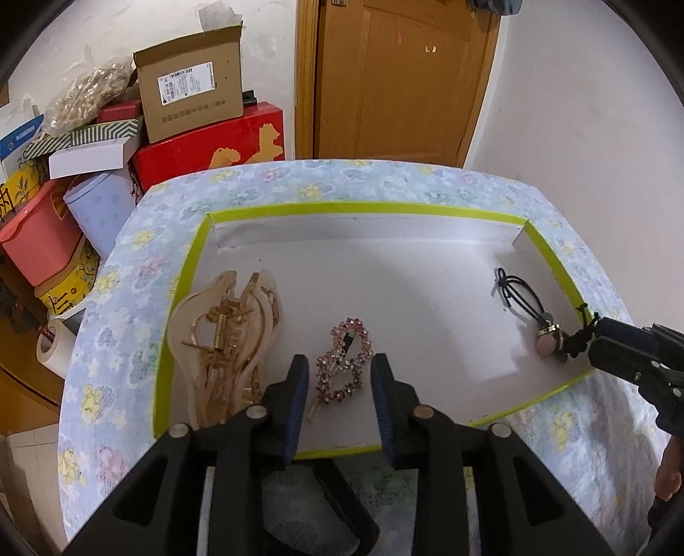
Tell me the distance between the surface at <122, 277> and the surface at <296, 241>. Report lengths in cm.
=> Around 15.5 cm.
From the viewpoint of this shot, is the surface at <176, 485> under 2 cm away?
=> No.
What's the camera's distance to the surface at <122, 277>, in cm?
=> Around 16.7 cm.
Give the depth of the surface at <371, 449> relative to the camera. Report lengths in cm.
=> Around 8.7 cm.
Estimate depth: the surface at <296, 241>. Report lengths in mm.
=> Around 192 mm.
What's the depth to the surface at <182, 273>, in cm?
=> Around 13.3 cm.
